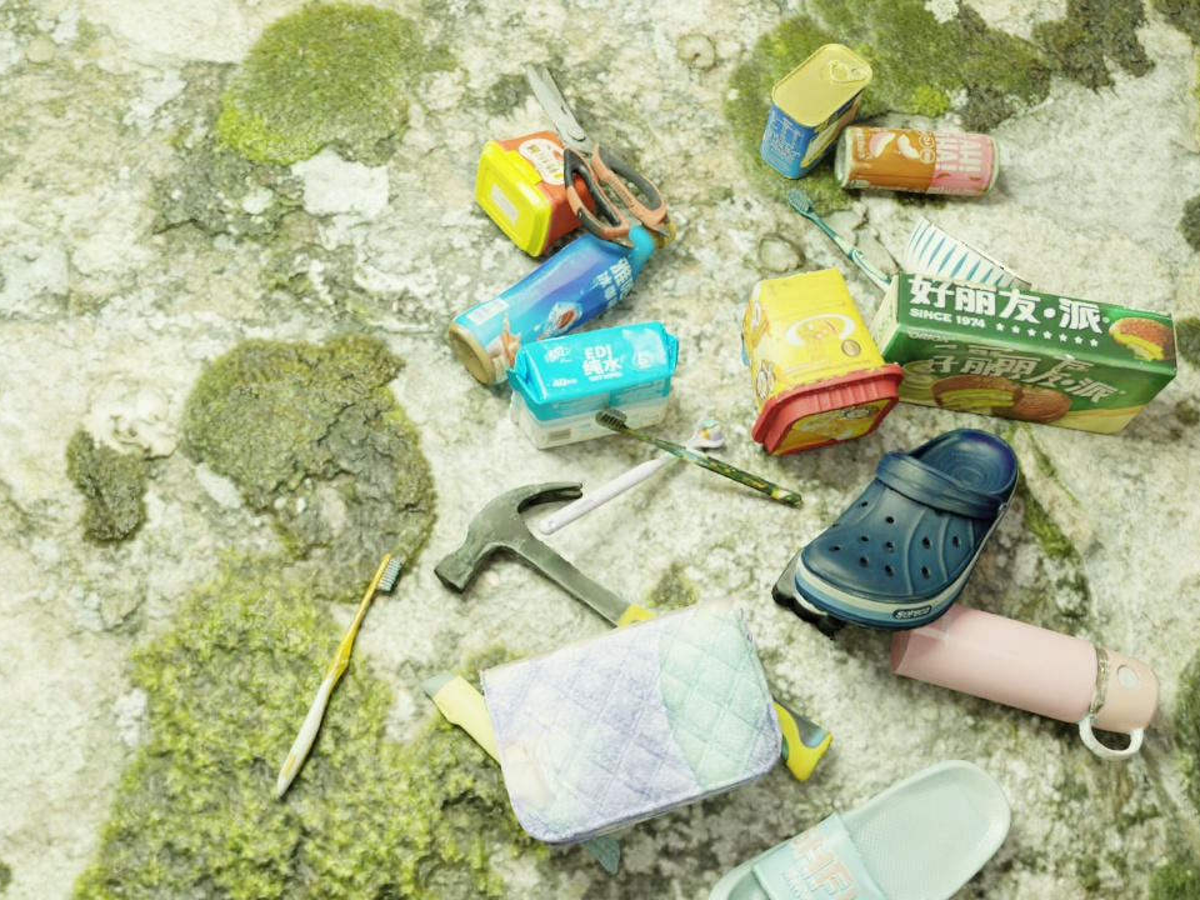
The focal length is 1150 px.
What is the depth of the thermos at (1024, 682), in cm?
88.4
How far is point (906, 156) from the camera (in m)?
1.058
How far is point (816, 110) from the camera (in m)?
1.050
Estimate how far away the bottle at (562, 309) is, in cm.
98.0
